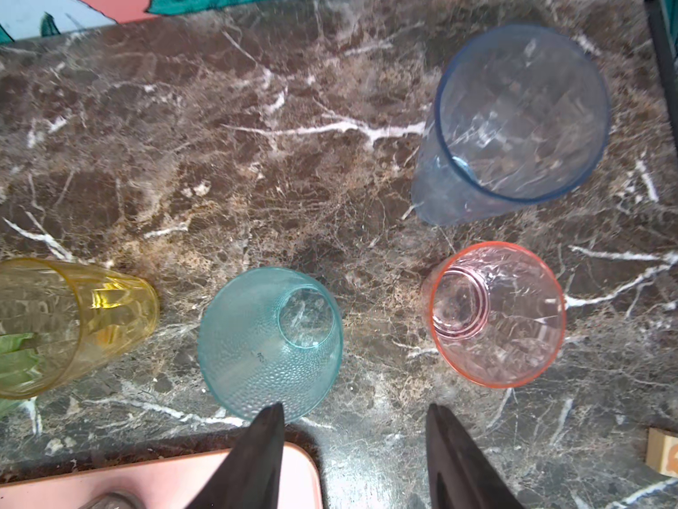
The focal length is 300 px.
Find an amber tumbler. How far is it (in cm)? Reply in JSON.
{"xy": [24, 358], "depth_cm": 21.7}
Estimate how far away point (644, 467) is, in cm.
26.1
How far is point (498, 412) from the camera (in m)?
0.268
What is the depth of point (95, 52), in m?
0.300
